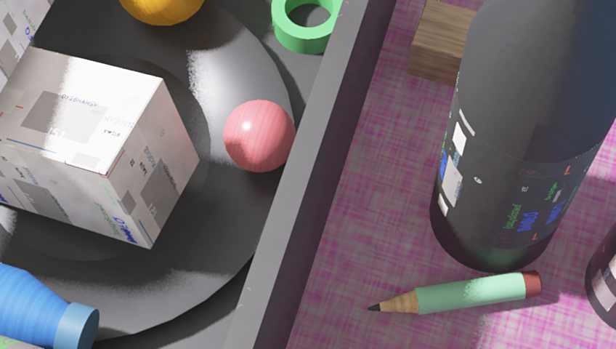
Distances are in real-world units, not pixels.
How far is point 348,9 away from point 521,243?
15.9 cm

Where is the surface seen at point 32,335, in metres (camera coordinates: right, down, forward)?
(-0.145, 0.085, 0.535)

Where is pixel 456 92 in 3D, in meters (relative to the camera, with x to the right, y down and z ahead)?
(0.071, -0.039, 0.483)

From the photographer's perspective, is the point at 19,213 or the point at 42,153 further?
the point at 19,213

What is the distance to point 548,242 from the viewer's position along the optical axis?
59.0 centimetres

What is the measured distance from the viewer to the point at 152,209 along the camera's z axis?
0.564 meters

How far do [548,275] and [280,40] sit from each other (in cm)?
22.7

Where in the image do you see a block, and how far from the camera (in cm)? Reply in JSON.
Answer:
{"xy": [439, 42], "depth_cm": 62.7}

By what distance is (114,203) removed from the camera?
537 millimetres

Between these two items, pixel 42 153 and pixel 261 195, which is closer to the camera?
pixel 42 153

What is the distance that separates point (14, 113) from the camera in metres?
0.543

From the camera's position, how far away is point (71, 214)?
0.578 m

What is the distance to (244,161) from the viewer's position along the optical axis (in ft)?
1.927

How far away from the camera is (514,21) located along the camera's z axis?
41.6cm

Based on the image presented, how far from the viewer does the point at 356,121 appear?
0.634 metres

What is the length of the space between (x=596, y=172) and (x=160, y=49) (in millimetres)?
287

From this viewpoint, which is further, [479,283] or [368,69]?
[368,69]

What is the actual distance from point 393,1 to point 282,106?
0.106 meters
